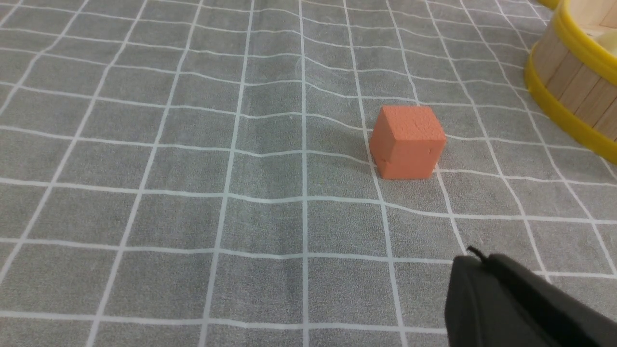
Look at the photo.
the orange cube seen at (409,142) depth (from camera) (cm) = 27
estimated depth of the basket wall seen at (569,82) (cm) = 35
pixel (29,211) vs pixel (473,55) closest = pixel (29,211)
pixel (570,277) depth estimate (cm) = 25
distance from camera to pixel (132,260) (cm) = 22
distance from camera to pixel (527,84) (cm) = 40
